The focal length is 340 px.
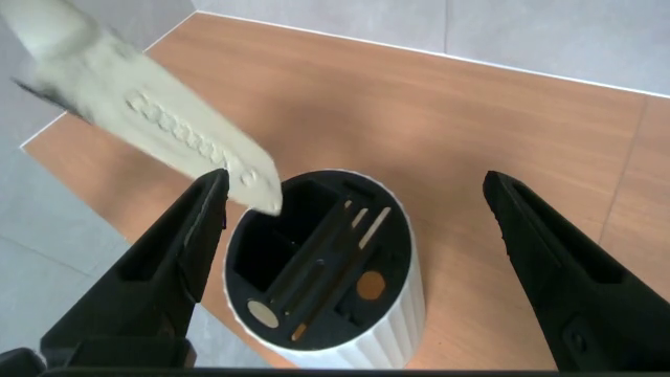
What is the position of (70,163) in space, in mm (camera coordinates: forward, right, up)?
(755, -585, 52)

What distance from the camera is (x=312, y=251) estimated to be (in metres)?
0.27

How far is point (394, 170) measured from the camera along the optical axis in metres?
0.55

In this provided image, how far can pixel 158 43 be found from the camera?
968mm

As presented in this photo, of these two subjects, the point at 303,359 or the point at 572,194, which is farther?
the point at 572,194

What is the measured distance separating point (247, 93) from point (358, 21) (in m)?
0.28

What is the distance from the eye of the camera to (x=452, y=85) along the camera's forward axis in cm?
60.7

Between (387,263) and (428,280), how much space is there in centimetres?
21.1

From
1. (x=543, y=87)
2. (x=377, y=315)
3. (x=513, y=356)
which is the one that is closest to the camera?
(x=377, y=315)

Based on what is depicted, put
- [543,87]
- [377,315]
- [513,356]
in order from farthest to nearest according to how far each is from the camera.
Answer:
[543,87] > [513,356] > [377,315]

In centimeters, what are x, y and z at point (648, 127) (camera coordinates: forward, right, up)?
(48.1, 44.6, 8.5)

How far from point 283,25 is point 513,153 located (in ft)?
2.01

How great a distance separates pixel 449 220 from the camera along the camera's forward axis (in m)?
0.47

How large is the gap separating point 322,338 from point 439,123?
0.45 metres

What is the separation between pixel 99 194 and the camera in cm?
67.4

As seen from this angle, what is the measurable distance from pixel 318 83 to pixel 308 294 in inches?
21.92

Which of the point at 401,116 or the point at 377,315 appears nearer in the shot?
the point at 377,315

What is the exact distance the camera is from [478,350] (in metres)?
0.38

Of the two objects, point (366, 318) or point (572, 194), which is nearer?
point (366, 318)

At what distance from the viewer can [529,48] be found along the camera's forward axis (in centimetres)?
53.6

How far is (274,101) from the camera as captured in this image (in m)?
0.73

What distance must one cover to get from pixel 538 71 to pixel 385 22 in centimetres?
28.3

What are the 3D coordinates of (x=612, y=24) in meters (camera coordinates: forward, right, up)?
(0.450, 0.370, 0.216)
